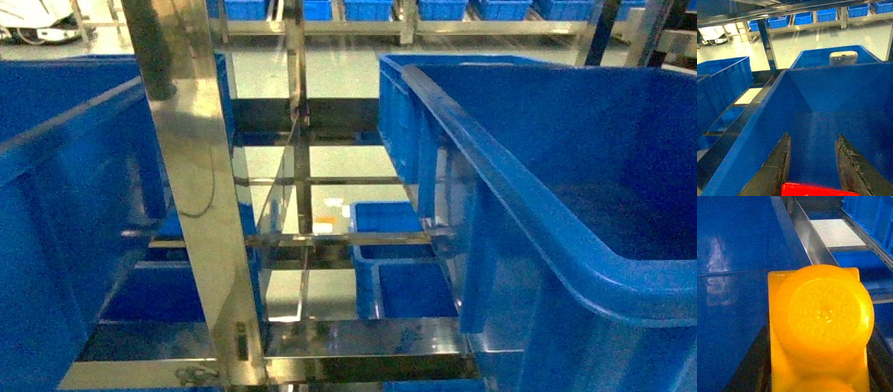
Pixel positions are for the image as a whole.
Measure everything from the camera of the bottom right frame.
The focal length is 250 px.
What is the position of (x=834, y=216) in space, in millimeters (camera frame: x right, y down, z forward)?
(150, -294, 919)

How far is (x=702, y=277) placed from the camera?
48.3 centimetres

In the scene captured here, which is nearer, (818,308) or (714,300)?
(818,308)

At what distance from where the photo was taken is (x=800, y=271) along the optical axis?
0.073m

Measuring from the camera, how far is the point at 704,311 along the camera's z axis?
42.5cm

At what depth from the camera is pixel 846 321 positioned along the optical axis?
0.068m

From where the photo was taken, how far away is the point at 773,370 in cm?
7.4

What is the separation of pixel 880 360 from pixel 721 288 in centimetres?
42.9

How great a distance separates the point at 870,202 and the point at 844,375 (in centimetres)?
71.2

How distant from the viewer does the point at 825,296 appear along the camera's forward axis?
6.8cm

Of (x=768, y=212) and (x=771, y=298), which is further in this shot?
(x=768, y=212)

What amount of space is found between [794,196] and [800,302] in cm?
83.1

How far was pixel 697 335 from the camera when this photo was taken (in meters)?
0.389

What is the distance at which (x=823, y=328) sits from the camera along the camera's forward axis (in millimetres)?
67

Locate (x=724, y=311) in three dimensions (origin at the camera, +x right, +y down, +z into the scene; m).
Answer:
(-0.122, 0.030, 0.426)

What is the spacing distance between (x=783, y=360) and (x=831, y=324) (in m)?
0.018

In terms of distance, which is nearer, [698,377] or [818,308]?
[818,308]
